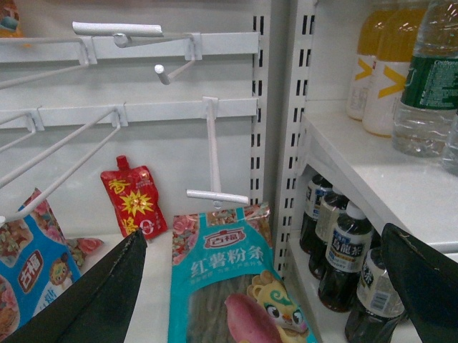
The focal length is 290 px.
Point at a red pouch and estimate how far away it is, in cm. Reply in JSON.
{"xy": [132, 192], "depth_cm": 54.7}
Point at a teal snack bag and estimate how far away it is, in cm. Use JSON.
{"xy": [39, 268], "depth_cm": 31.9}
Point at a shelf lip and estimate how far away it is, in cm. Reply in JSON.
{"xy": [406, 189], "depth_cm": 29.8}
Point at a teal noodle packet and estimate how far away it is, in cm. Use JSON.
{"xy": [230, 296], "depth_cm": 40.8}
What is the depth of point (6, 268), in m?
0.28
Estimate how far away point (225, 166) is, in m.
0.56
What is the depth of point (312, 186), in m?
0.55
